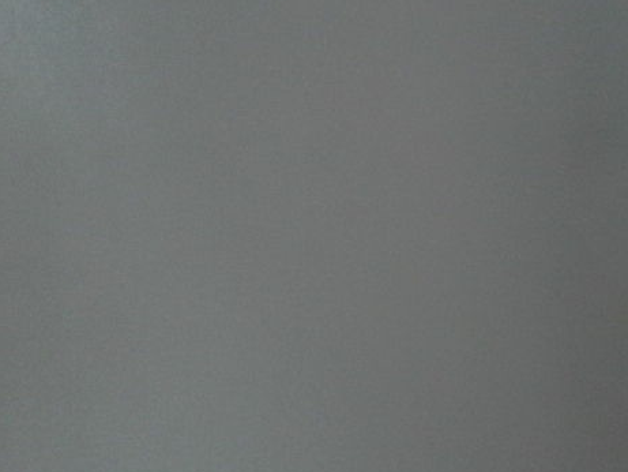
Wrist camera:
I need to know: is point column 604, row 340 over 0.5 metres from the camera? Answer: No.
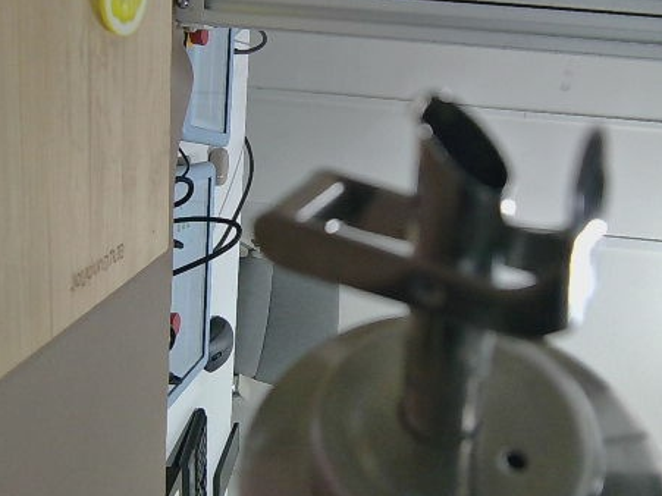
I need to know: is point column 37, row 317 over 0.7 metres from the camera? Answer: No.
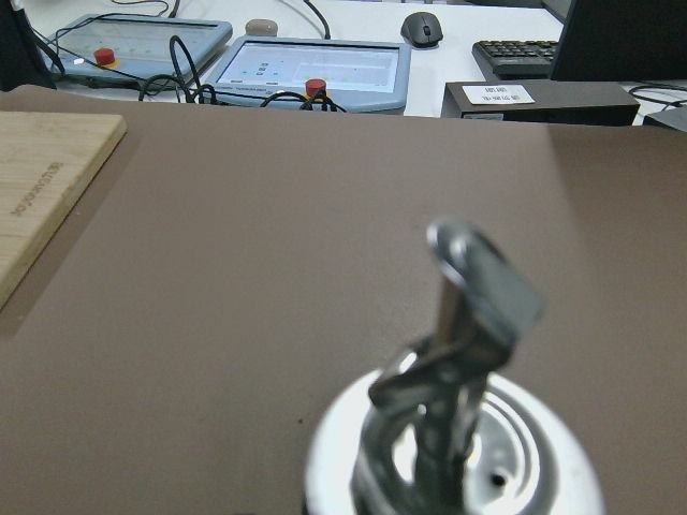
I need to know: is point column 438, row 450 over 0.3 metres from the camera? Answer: No.
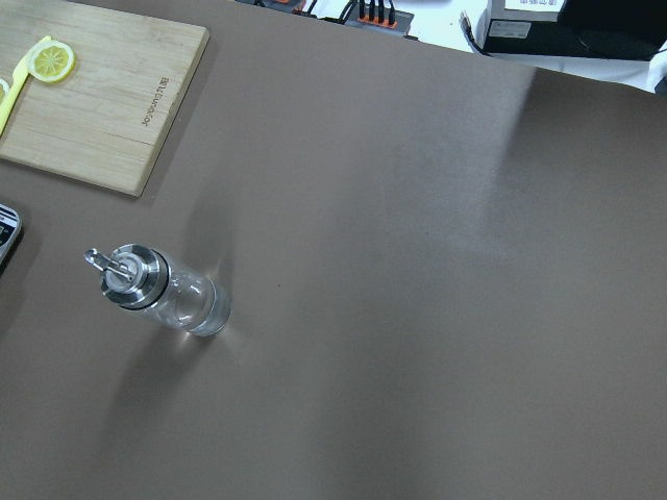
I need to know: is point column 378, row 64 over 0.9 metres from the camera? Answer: No.
